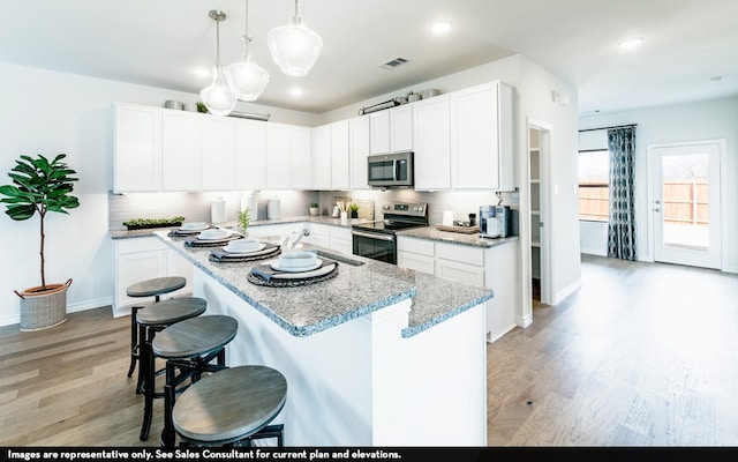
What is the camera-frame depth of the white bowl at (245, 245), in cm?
199.0
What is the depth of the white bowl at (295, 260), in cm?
152.3
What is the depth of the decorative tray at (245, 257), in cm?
187.6
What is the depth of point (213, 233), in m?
2.428
